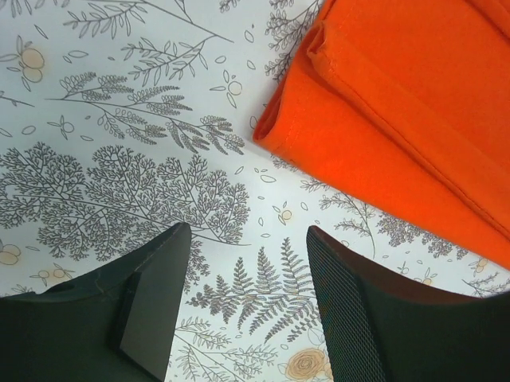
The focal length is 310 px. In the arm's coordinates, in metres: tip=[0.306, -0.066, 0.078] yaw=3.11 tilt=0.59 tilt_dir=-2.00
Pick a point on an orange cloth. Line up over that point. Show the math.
Orange cloth: at (388, 107)
Where the gripper would land: (223, 190)
Gap right in the picture ≈ 0.106 m
Gap up in the picture ≈ 0.052 m
Picture right, in the arm's axes = (cos(yaw), sin(yaw)) = (cos(3.11), sin(3.11)) = (-1.000, 0.032)
Picture up, in the arm's axes = (-sin(yaw), cos(yaw)) = (-0.032, -1.000)
Move = gap right · picture right + gap up · picture up = 0.106 · (-1.000, 0.032) + 0.052 · (-0.032, -1.000) = (-0.108, -0.049) m
Target = tip + move = (0.306, -0.066) + (-0.108, -0.049) = (0.198, -0.115) m
Length of the move = √((-0.108)² + (-0.049)²) = 0.119 m
Lined up already (within 0.02 m)? 0.119 ≥ 0.02, so no
